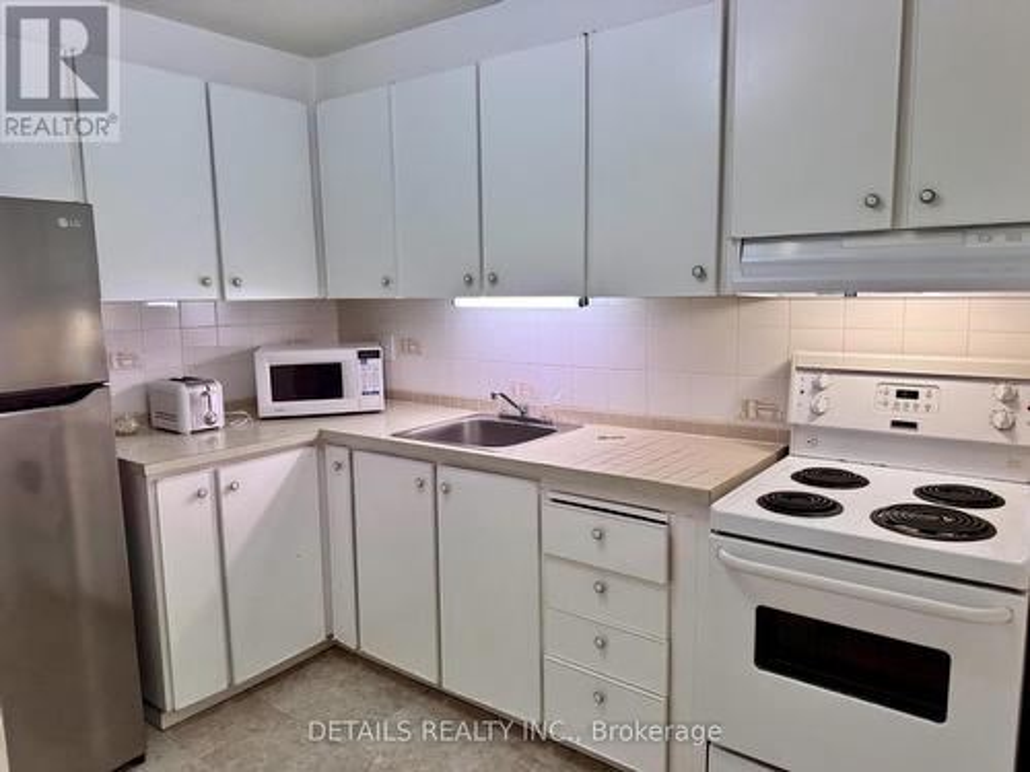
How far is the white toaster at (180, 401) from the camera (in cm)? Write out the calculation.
Opposite edges: (147, 405), (224, 405)
Real size ≈ 28.3 cm
Size in pixels = 224 − 147 = 77 px
Focal length ≈ 710 px
Distance = focal length × real size / size in pixels = 710 × 28.3 / 77 = 260.9 cm
